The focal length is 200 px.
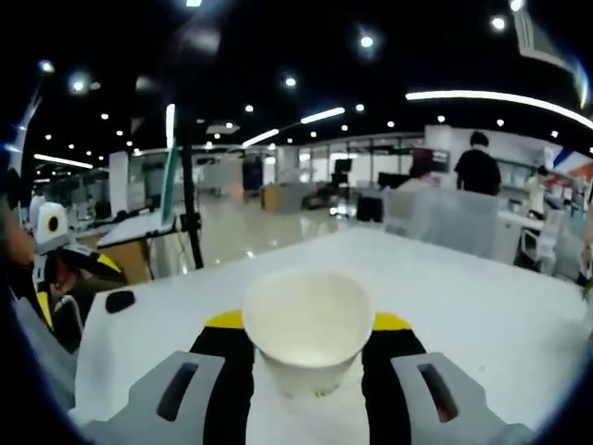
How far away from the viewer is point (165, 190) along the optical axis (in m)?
0.422

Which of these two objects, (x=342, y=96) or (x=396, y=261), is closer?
(x=396, y=261)

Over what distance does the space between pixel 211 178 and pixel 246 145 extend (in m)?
1.501

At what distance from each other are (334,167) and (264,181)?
217.0cm

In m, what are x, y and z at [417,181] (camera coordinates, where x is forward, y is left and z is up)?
(1.936, -1.257, 0.502)

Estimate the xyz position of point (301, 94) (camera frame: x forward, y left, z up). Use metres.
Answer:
(3.351, 0.095, 2.669)

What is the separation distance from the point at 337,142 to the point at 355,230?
5.070 metres

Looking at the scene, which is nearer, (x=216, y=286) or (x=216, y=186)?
(x=216, y=286)

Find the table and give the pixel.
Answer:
[482,306]

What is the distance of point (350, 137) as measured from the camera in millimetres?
5269

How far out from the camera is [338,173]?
15.811 feet

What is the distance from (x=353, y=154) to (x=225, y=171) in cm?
389.9

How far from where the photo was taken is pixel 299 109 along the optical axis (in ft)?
13.672

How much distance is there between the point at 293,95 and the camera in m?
3.437

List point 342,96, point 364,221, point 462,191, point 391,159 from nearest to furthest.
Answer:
point 462,191
point 342,96
point 364,221
point 391,159

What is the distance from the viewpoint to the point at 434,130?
11.932 ft

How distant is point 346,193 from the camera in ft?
17.935

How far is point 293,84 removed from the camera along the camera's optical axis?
2.478 m
